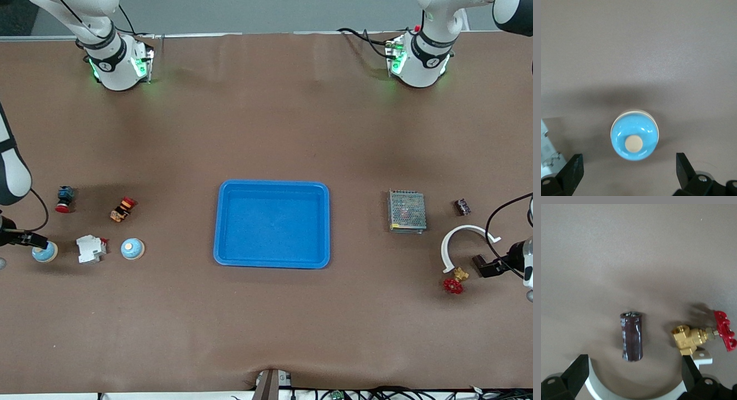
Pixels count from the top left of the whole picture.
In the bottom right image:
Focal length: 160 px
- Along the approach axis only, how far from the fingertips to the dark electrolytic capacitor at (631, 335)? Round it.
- 4 centimetres or so.
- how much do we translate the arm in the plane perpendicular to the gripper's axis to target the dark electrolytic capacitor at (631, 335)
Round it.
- Slide 1 centimetre left and 2 centimetres up.
